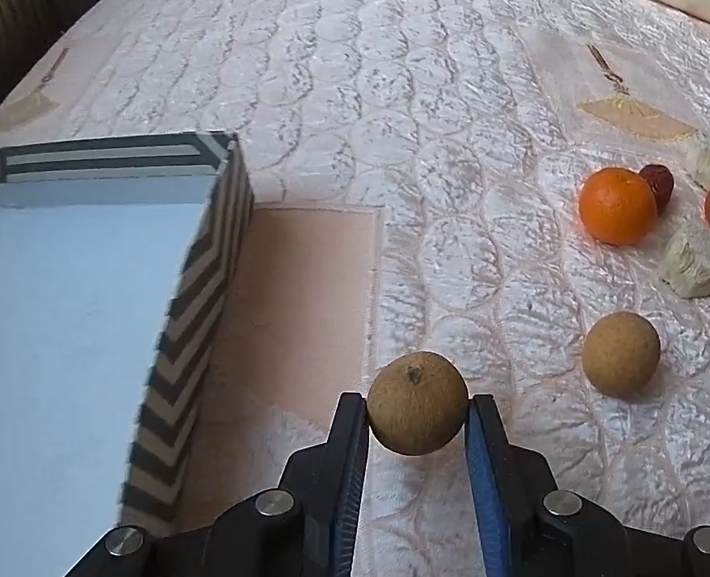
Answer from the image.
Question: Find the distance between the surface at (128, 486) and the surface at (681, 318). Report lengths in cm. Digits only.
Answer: 19.0

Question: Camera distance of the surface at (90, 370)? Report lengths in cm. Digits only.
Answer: 15.8

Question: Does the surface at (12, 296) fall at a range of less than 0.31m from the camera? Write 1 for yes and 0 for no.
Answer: 1

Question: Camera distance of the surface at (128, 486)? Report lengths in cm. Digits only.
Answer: 10.2

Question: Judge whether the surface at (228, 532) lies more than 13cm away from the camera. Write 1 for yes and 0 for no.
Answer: 0

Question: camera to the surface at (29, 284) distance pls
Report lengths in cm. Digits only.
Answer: 18.1

